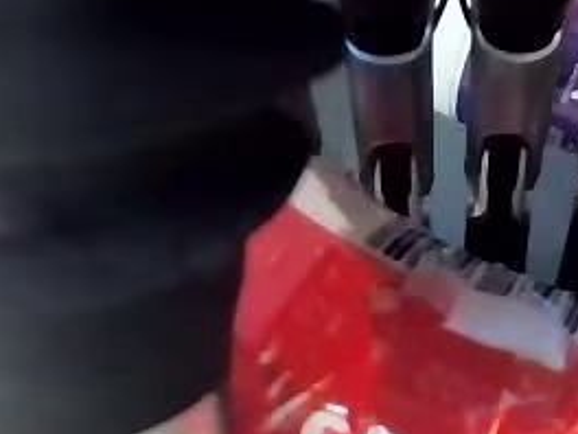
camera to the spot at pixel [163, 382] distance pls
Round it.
about 7 cm

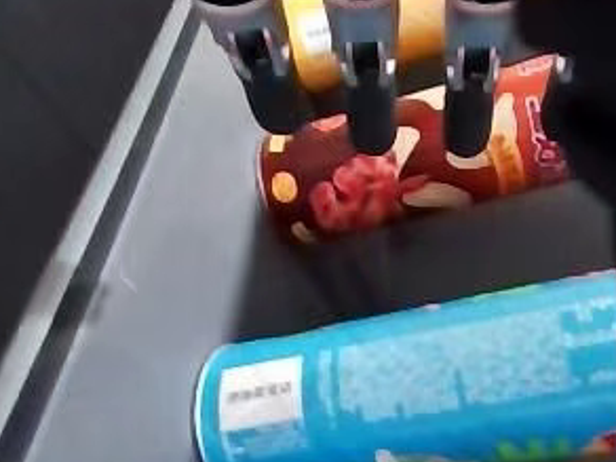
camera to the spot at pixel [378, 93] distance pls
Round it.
about 19 cm

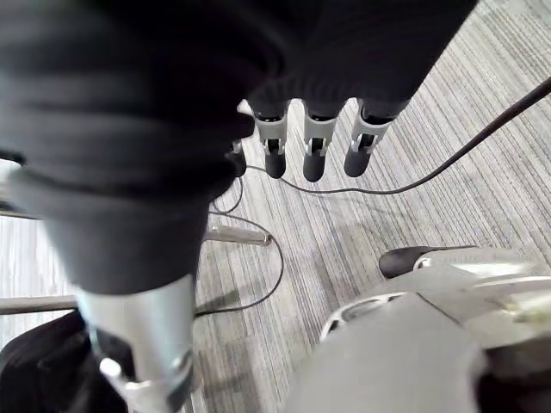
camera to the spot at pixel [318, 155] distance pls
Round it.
about 17 cm

